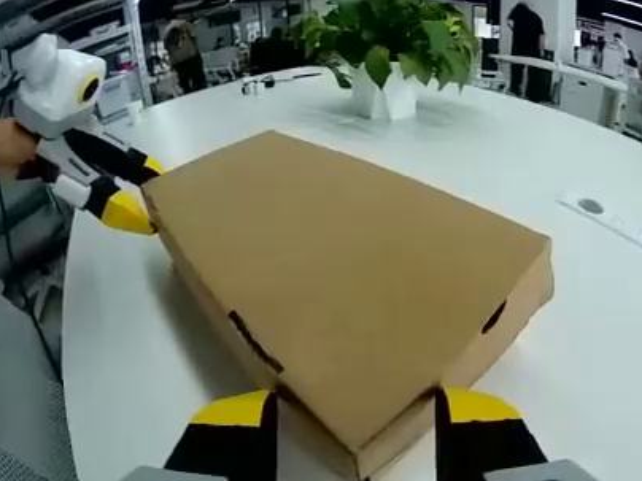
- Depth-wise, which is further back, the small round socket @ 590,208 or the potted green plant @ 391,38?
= potted green plant
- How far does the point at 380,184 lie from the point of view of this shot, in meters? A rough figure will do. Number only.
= 0.21
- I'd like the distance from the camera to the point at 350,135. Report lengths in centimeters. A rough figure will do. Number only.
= 60
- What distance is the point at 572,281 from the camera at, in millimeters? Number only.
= 242
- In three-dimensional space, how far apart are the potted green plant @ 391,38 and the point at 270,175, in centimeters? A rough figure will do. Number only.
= 45
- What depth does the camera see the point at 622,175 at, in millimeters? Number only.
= 405
